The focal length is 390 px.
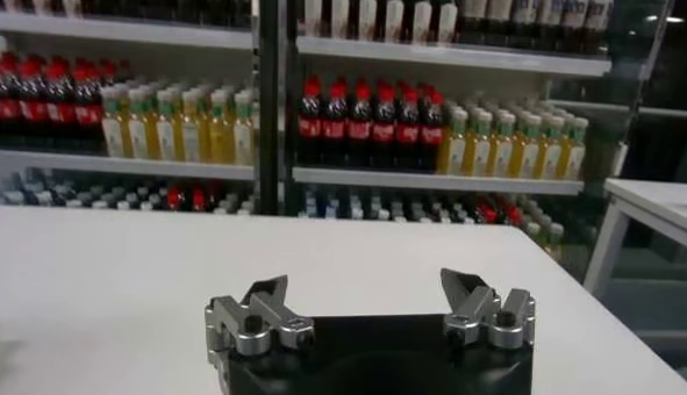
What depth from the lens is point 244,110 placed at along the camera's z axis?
1.088 metres

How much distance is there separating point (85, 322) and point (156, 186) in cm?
101.4

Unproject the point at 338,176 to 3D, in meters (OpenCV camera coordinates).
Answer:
(-0.012, -0.061, 1.109)

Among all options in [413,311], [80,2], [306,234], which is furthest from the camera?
[80,2]

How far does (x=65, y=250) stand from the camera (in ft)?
1.672

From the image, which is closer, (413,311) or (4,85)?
(413,311)

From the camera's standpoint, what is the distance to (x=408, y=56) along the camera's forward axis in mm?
1034

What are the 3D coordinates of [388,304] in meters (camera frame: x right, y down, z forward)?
(0.052, 0.124, 0.442)

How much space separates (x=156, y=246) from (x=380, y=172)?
2.305 feet

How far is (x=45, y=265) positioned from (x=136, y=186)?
91.5 cm

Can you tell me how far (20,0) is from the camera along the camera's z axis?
1.003 metres

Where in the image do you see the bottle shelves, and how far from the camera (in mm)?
(377, 126), 1093 mm

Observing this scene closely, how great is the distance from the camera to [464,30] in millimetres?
1045

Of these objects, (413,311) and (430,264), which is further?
(430,264)

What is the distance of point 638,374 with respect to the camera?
35.8 centimetres

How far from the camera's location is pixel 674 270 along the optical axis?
2020 mm

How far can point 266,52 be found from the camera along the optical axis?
0.924 metres

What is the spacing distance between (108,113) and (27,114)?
0.688 feet
